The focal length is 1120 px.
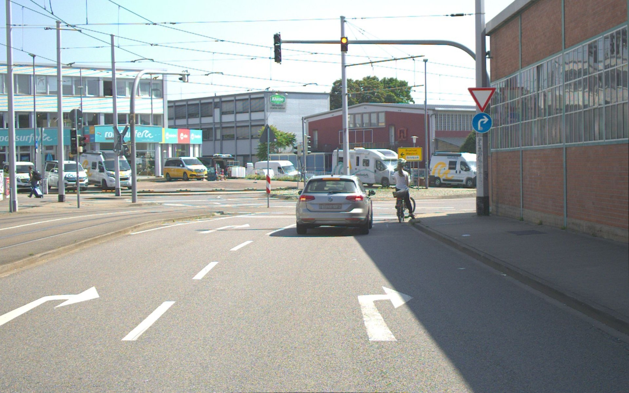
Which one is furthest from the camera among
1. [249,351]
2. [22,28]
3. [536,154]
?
[22,28]

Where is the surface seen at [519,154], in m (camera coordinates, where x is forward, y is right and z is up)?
(30.75, 5.68, 1.03)

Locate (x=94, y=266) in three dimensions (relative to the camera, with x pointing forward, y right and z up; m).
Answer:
(18.36, -3.56, -1.20)

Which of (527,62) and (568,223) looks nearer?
(568,223)

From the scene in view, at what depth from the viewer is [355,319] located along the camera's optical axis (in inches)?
467

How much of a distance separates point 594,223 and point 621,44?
395cm

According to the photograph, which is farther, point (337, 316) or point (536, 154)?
point (536, 154)

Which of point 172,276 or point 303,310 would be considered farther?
point 172,276

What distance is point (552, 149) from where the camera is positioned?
2637 centimetres

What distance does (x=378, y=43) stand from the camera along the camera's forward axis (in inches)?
1682

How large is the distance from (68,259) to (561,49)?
12140 millimetres

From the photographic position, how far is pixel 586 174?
23.0 metres

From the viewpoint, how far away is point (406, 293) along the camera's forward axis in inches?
563

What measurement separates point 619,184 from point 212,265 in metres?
7.66

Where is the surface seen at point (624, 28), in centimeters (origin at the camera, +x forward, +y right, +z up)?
(1992, 554, 289)

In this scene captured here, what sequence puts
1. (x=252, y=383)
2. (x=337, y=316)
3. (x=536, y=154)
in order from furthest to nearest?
(x=536, y=154) > (x=337, y=316) > (x=252, y=383)

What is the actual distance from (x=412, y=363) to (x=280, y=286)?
20.4 feet

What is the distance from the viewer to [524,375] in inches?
335

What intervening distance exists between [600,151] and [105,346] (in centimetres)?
1418

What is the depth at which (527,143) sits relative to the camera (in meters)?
29.6

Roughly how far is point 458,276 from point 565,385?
27.9 feet

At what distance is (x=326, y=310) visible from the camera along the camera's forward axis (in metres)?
12.5

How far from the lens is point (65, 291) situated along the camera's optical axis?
14436 millimetres
